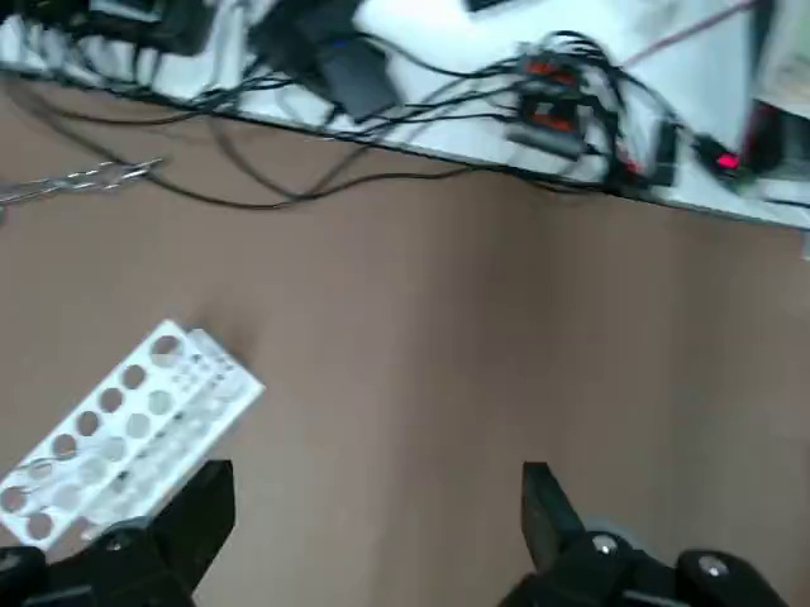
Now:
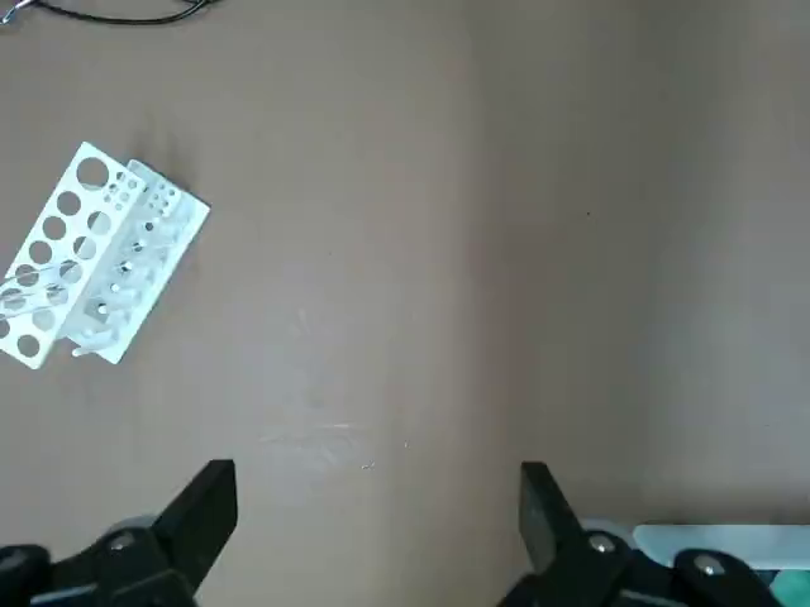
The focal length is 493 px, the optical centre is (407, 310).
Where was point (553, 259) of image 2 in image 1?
[597, 488]
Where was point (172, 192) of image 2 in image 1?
[230, 367]
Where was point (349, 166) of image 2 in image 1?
[410, 367]
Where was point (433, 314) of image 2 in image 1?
[472, 530]
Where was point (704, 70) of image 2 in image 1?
[740, 329]
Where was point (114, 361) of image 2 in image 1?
hidden
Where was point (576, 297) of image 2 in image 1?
[617, 531]
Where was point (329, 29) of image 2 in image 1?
[412, 241]
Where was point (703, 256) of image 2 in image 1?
[741, 504]
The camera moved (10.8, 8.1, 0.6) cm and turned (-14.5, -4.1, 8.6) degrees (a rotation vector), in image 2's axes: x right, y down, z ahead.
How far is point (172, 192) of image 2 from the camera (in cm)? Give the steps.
In image 1: (230, 367)
Lens distortion: small
Corrected for the turn = (230, 367) rotated by (14.5, 4.1, -8.6) degrees = (270, 265)
Shift in x = 270 - 172 = 98 px
Pixels from centre = 270 - 407 = -137 px
Depth = (focal length * move right - pixels from centre * move ahead) / shift = (493 * 10.8 - (-137) * 0.6) / 98 = (5324.4 - (-82.2)) / 98 = 5406.6 / 98 = 55.2 cm
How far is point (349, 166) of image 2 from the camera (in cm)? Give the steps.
In image 1: (410, 367)
Lens distortion: small
Corrected for the turn = (410, 367) rotated by (14.5, 4.1, -8.6) degrees = (445, 238)
Shift in x = 445 - 349 = 96 px
Pixels from centre = 445 - 407 = 38 px
Depth = (focal length * move right - pixels from centre * move ahead) / shift = (493 * 10.8 - 38 * 0.6) / 96 = (5324.4 - 22.8) / 96 = 5301.6 / 96 = 55.2 cm
